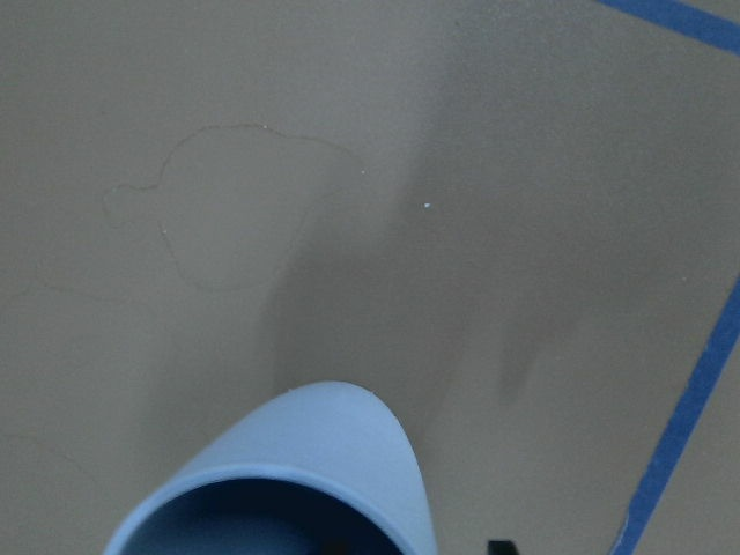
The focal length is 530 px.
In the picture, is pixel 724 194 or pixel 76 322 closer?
pixel 724 194

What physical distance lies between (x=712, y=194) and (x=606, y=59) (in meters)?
0.066

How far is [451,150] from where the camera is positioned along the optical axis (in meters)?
0.209

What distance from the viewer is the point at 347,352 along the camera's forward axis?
0.221 meters

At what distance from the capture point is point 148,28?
21.2 centimetres

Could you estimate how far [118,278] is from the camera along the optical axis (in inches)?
8.84

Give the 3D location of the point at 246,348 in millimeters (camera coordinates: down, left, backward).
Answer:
(31, 52, -224)

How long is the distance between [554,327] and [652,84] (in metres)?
0.099

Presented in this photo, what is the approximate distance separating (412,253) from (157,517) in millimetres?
127

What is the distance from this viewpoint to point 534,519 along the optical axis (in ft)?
0.733

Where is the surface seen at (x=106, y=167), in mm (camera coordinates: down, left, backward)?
(-45, 108, -220)

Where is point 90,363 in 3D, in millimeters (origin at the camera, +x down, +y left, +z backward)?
(38, 120, -230)

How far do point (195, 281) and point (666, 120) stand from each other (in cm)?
19.6

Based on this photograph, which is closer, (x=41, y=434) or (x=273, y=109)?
(x=273, y=109)

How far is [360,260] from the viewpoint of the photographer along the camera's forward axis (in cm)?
21.7

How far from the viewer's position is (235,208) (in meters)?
0.218

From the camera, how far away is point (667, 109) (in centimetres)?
20.2

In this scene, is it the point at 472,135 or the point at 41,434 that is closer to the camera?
the point at 472,135

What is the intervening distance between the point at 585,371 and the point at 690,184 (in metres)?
0.083

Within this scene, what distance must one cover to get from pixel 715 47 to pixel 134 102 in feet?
0.739

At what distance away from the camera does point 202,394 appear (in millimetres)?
228
